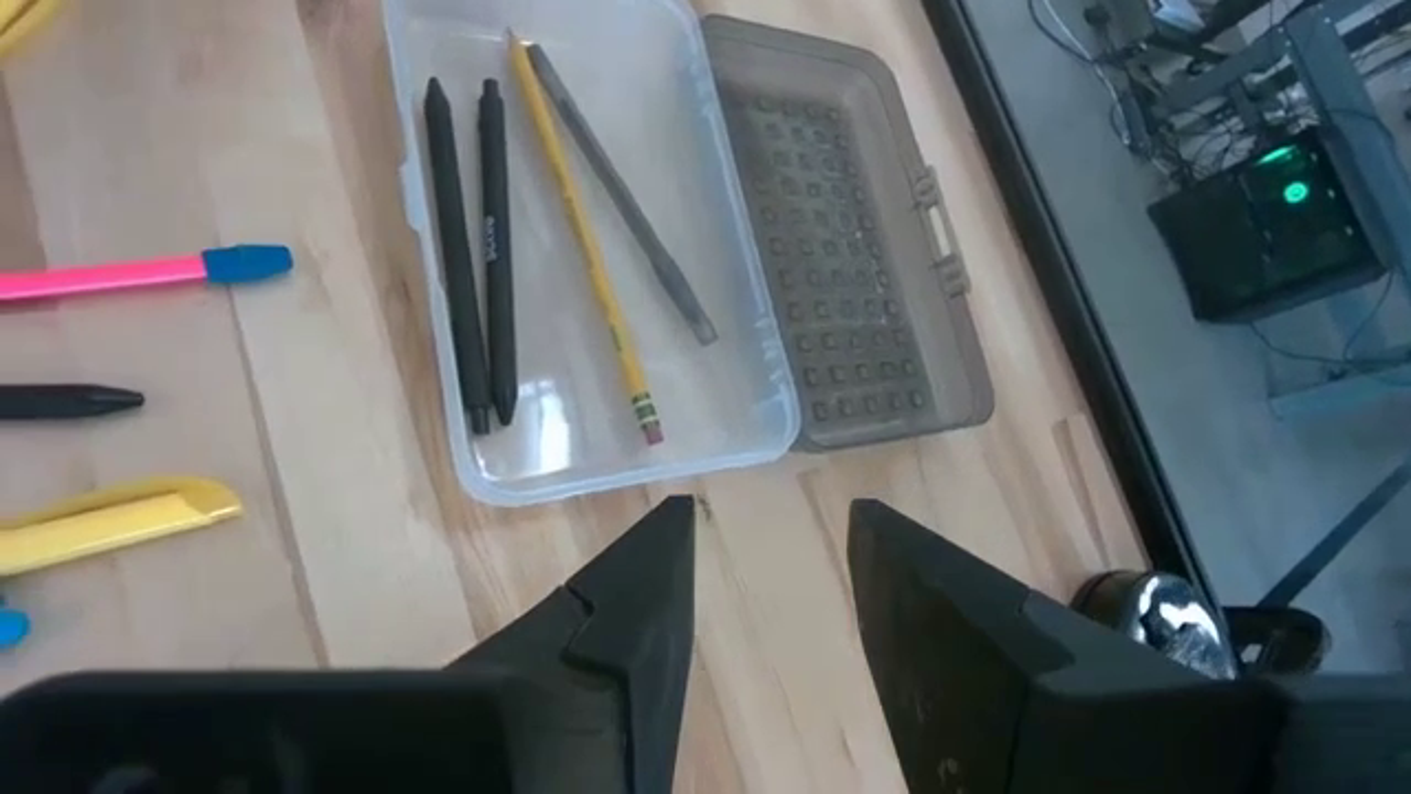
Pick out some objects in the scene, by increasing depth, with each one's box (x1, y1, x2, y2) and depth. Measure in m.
1. yellow marker: [0, 479, 243, 576]; 0.193 m
2. black pen: [0, 384, 146, 421]; 0.197 m
3. pink pen: [0, 245, 293, 302]; 0.229 m
4. black pen: [478, 79, 518, 426]; 0.274 m
5. black pen: [423, 77, 489, 434]; 0.275 m
6. yellow pencil: [509, 33, 664, 446]; 0.285 m
7. gray pencil: [527, 44, 717, 346]; 0.308 m
8. clear plastic box: [384, 0, 800, 505]; 0.337 m
9. black box: [1149, 128, 1387, 322]; 2.224 m

